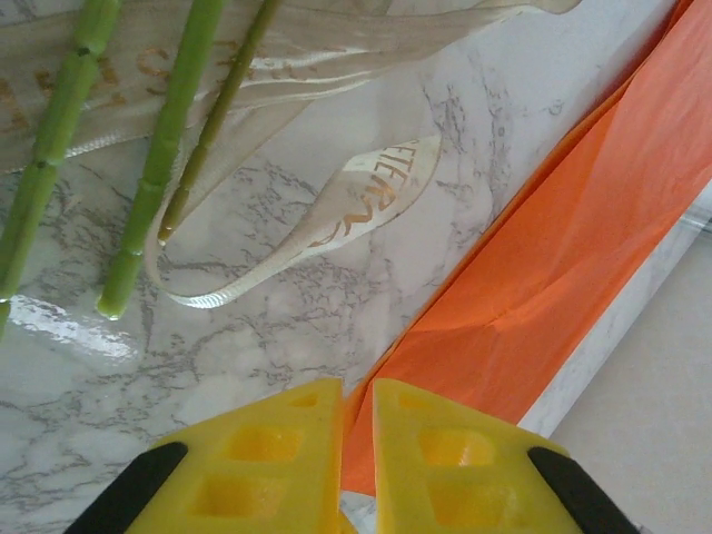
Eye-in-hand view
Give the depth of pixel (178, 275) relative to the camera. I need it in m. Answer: approx. 0.116 metres
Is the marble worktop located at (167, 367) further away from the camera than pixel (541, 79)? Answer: no
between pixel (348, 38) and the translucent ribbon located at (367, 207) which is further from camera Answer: the translucent ribbon located at (367, 207)
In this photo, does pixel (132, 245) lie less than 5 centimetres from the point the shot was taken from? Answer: no
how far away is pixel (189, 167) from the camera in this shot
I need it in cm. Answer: approx. 10.3 centimetres
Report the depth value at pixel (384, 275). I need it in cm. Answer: approx. 17.9 centimetres
